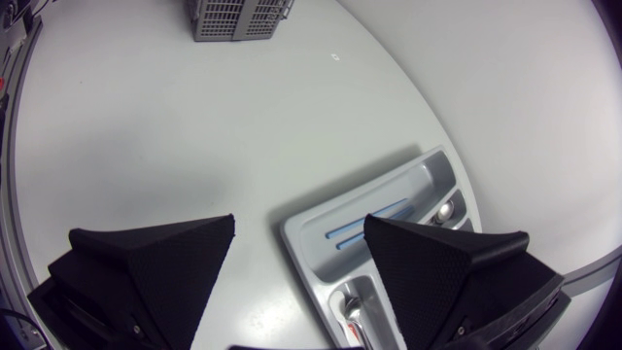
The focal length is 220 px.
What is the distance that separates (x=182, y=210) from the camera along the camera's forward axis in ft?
0.660

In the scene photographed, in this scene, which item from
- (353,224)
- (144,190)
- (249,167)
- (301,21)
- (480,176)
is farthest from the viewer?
(480,176)

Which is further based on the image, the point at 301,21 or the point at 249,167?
the point at 301,21

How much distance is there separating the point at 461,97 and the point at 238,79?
1.878ft

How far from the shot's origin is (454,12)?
374mm

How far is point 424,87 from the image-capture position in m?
0.557

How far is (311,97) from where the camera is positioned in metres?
0.342

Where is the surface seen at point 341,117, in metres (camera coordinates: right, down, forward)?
(0.065, -0.076, 0.353)

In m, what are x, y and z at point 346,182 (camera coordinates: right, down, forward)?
(0.062, 0.026, 0.306)

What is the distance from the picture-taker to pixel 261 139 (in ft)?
0.900

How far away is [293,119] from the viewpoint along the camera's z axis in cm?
30.9

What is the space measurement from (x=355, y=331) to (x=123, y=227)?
297mm

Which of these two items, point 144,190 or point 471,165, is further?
point 471,165

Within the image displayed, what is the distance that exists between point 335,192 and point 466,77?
0.507 meters

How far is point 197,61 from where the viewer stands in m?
0.276

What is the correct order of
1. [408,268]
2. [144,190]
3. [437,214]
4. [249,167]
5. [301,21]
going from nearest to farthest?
1. [408,268]
2. [144,190]
3. [249,167]
4. [437,214]
5. [301,21]

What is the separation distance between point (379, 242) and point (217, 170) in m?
0.198

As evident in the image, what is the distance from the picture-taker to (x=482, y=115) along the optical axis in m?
0.450

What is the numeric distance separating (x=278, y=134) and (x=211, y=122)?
0.088 metres

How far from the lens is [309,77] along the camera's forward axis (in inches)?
14.21

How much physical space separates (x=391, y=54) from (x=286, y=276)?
0.657 metres

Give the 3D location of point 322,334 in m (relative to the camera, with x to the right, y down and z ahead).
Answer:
(0.024, 0.204, 0.205)

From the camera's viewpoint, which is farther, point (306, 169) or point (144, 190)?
point (306, 169)
